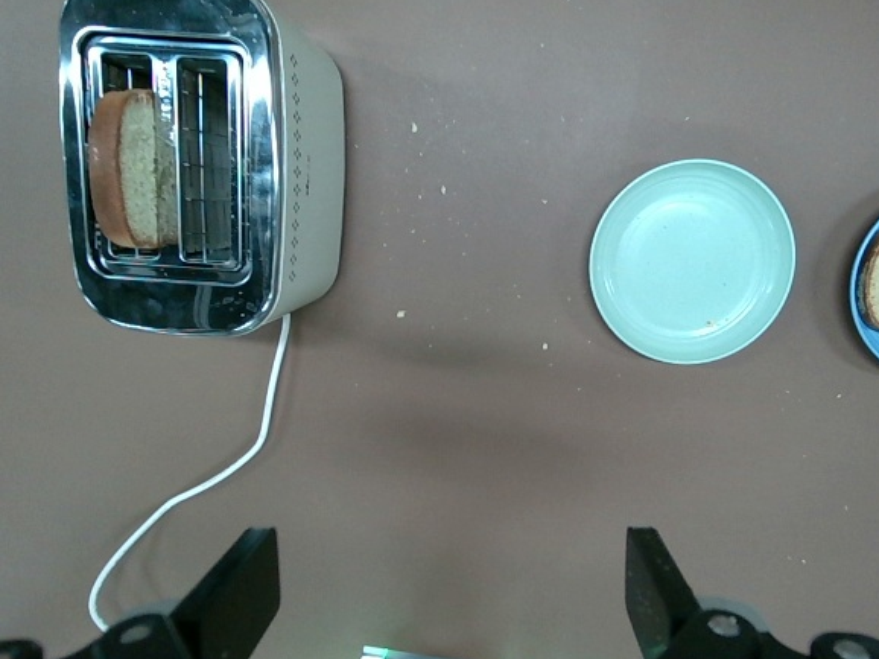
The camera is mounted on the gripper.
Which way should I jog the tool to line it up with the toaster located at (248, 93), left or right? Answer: Left
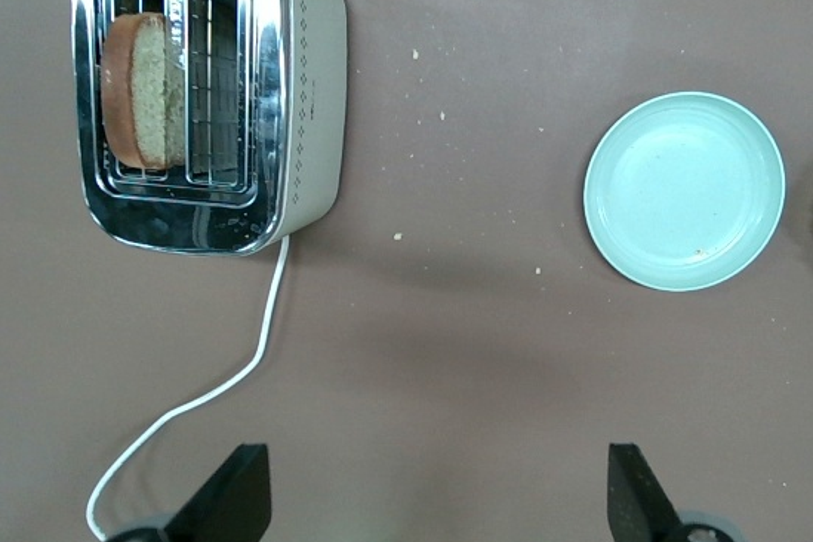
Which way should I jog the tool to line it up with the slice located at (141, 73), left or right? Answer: Left
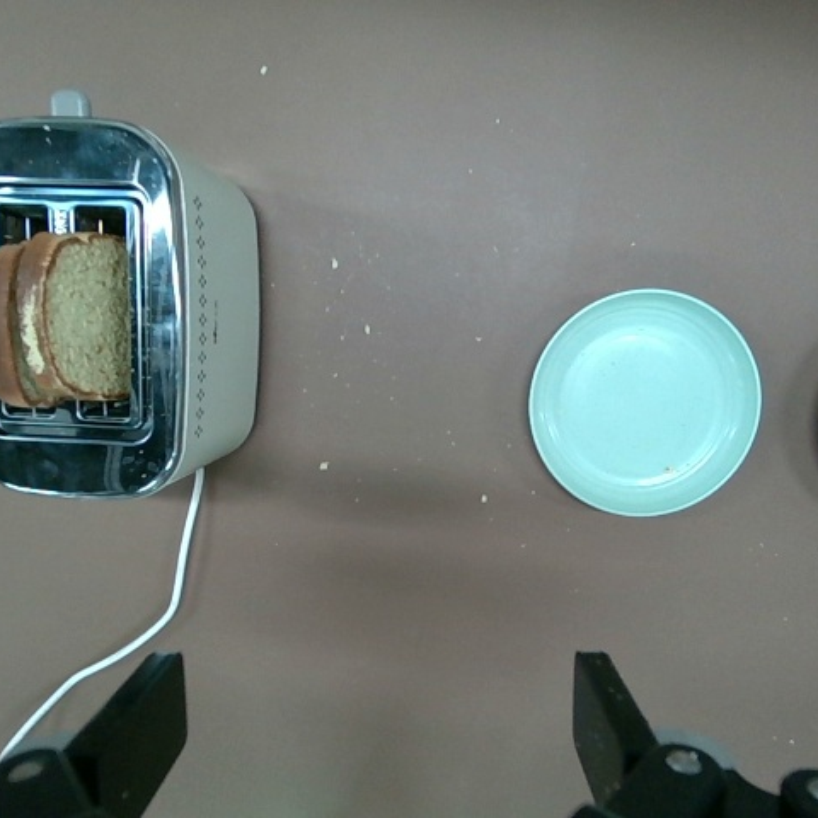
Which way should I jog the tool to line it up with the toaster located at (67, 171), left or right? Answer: Left
